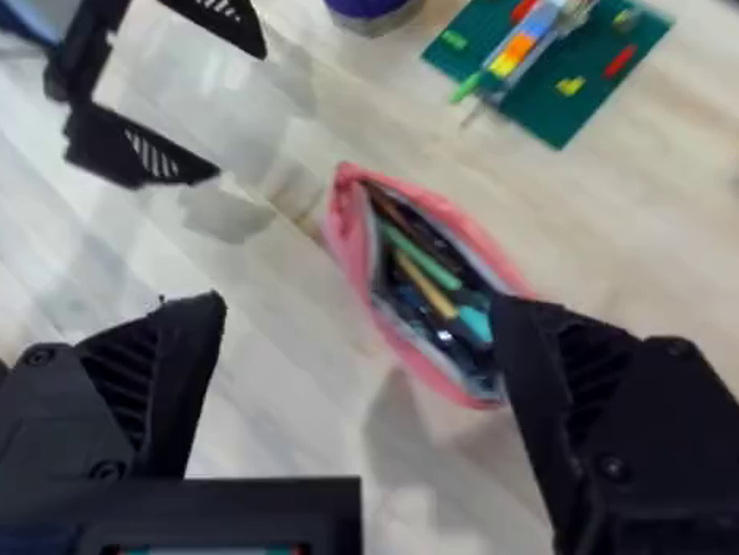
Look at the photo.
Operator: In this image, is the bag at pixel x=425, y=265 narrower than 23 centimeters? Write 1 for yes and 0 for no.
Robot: 1
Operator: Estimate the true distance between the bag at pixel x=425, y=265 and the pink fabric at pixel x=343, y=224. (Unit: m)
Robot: It's about 0.075 meters.
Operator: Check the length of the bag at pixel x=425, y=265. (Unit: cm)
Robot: close to 19.0 centimeters
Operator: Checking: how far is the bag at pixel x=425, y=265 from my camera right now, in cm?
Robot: Estimated at 46.9 centimeters.
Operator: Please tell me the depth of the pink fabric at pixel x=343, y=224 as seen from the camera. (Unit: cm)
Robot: 45.4 centimeters.
